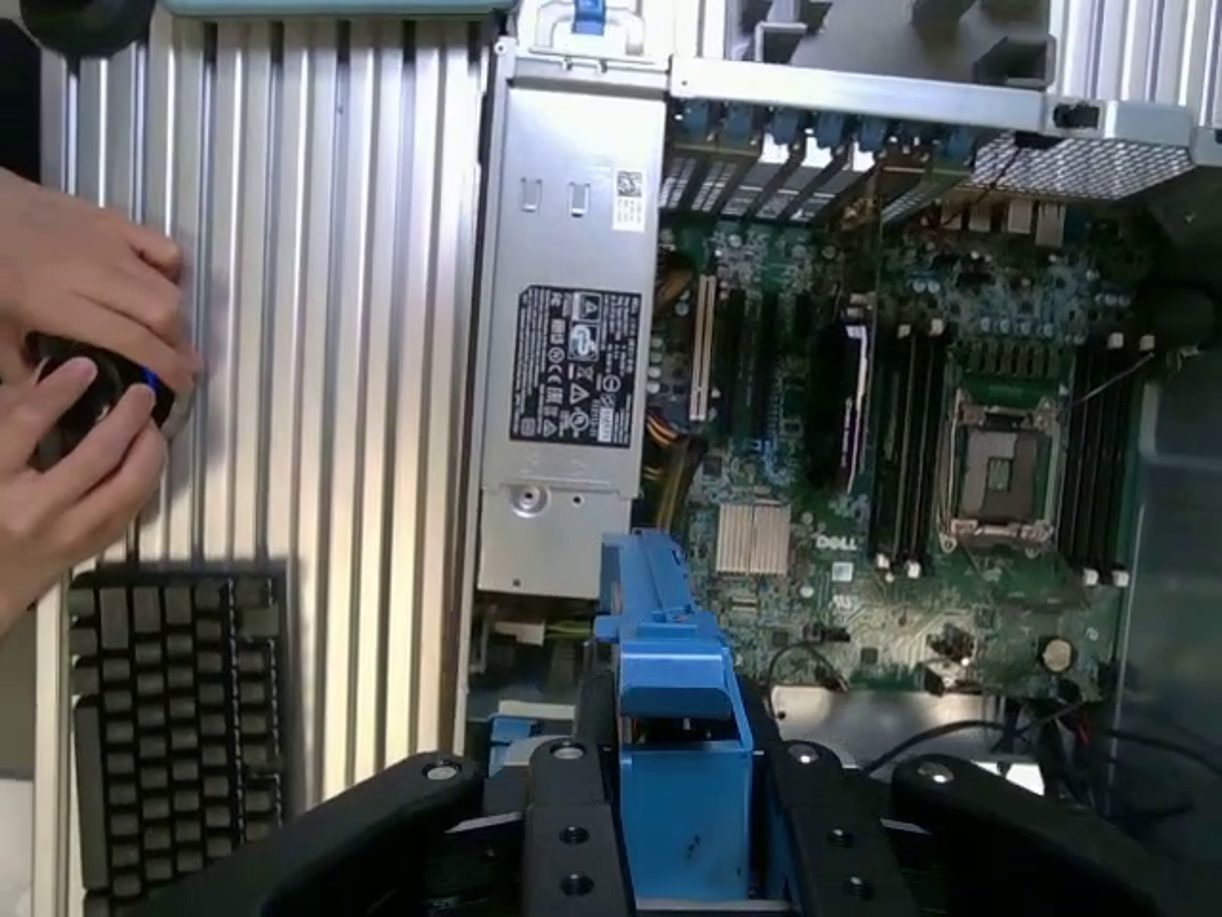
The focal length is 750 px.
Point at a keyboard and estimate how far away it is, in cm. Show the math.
Position in the image: (176, 650)
Edges: (74, 742), (280, 740)
Size in the image = sqrt((280 - 74)^2 + (742 - 740)^2) = 206 px
Physical size: about 12.0 cm
Depth = focal length * physical size / size in the image = 750 * 12.0 / 206 = 43.7 cm
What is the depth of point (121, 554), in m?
0.475
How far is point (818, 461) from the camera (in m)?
0.430
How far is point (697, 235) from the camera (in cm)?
45.9
